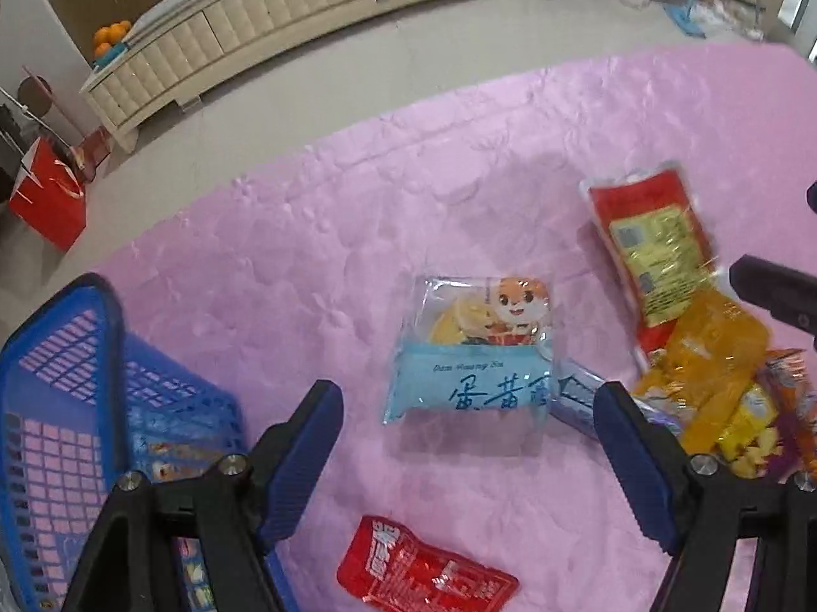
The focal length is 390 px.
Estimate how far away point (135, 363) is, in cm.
12.5
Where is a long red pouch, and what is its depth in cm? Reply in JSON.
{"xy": [652, 247], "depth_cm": 23.2}
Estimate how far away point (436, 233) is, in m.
0.258
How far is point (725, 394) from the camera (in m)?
0.185
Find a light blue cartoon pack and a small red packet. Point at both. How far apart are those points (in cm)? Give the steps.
Light blue cartoon pack: pixel (479, 349), depth ≈ 18.9 cm
Small red packet: pixel (425, 579), depth ≈ 16.4 cm
Gap across the image ≈ 13.0 cm
Depth gap = 18.9 − 16.4 = 2.5 cm
Straight-line distance = √(gap across the image² + depth gap²) = √(13.0² + 2.5²) = 13.2 cm
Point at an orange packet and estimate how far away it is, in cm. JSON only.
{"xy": [710, 355], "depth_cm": 19.3}
